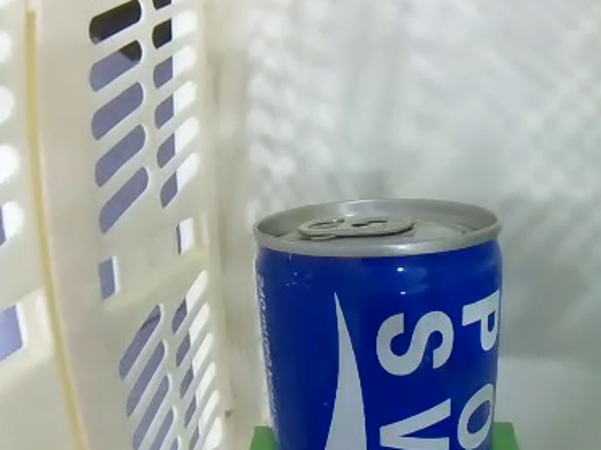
The distance from the camera to the surface at <125, 400> is 14.5cm.
Between the basket wall at pixel <551, 105> and the surface at <7, 186>, the one lying at greater depth is the basket wall at pixel <551, 105>.
A straight line from the surface at <311, 28> to the blue can at pixel <383, 428> would be 12.7cm long.
From the viewpoint of this photo, the surface at <332, 295> is 10.0cm away.
In the real scene, the surface at <110, 79> and the surface at <125, 400> are separated by 8.2cm, point to point.
With the blue can at pixel <383, 428> set to zero depth, the surface at <165, 265> sits at 6.7cm.
Given the surface at <184, 202> and the surface at <110, 79>, the farther one from the lens is the surface at <184, 202>.
